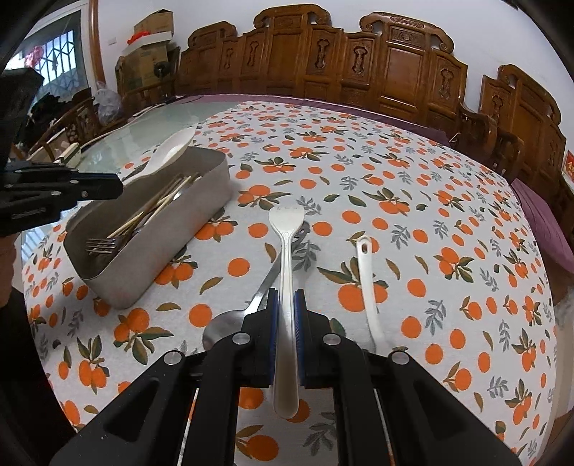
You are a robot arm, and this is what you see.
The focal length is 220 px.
Is the point at column 420, row 117 at less than 30 centimetres from the camera?
no
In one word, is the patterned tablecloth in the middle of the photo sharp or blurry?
Sharp
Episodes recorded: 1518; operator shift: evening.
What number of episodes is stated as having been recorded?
The stated number of recorded episodes is 1518.
Please tell me the depth of the point at column 209, row 76 as seen from the camera. In cm, please. Roughly is fine. Spell it out.
one hundred twenty-eight centimetres
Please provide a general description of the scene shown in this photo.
Several light-coloured utensils lie on a table covered with a white cloth printed with orange shapes and dark leaves, and a grey container of utensils is tilted at the left. Black gripper parts extend into the view from the bottom and the left. Carved wooden furniture stands in the background, with boxes stacked at the upper left.
